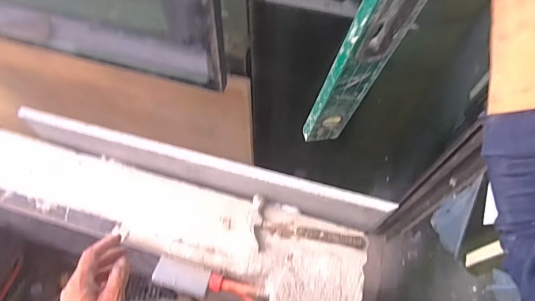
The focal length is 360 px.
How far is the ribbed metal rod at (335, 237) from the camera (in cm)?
72.5
